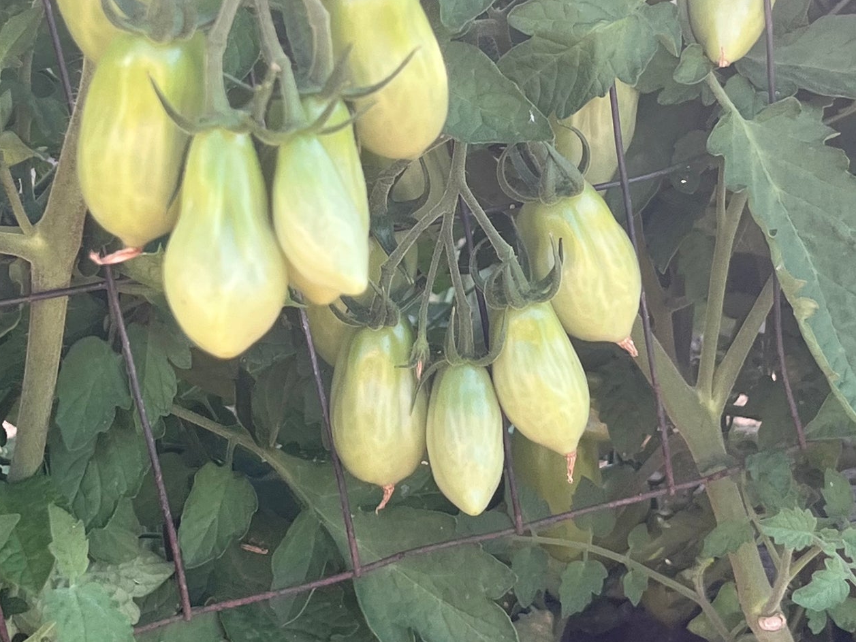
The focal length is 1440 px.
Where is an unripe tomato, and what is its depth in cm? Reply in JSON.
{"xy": [225, 248], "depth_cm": 35.8}
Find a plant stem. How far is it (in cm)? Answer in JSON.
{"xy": [52, 311], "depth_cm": 52.1}
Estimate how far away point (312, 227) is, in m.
0.36
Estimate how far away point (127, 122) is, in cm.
36.5
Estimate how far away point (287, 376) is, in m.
0.60
